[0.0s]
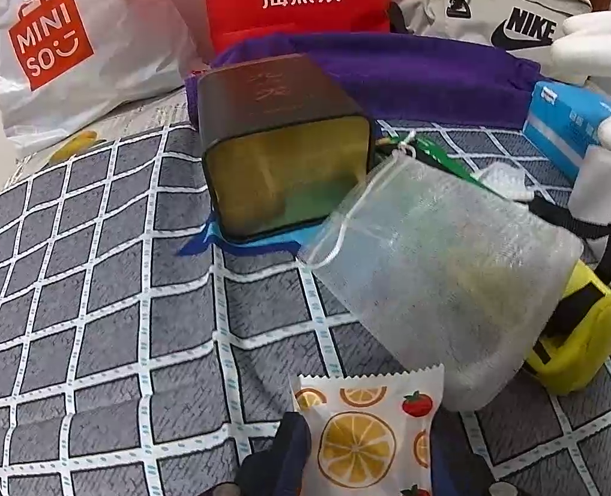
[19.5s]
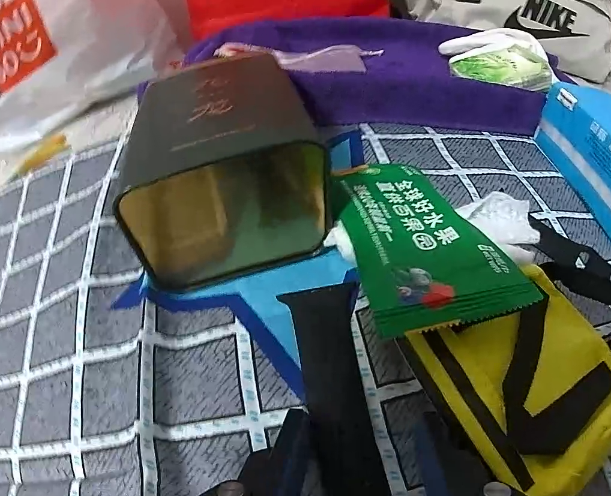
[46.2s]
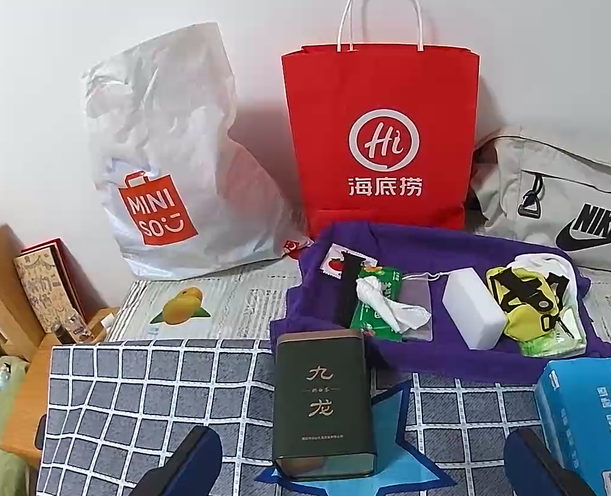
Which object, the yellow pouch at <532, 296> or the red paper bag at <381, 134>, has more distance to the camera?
the red paper bag
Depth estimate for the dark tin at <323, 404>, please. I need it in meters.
0.27 m
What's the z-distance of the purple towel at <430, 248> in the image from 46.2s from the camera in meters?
0.48 m
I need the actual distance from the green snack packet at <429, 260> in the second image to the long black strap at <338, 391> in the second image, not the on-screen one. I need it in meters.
0.05 m
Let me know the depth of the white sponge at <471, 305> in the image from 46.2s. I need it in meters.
0.34 m
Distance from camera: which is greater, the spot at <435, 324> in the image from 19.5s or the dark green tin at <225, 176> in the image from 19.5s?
the dark green tin at <225, 176> in the image from 19.5s
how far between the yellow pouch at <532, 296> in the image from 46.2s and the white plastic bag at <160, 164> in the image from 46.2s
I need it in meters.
0.42 m
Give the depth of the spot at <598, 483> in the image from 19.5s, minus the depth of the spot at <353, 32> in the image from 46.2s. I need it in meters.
-0.39 m
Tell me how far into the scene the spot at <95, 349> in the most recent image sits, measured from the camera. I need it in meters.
0.40 m
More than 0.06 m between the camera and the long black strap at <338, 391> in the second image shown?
yes
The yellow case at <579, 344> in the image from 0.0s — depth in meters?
0.10 m
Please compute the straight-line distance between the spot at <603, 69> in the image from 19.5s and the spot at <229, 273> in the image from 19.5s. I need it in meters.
0.57 m
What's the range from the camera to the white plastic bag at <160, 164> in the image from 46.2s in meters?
0.38 m
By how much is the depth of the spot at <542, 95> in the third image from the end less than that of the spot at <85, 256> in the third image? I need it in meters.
0.48 m
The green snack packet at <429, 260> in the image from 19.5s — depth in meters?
0.12 m
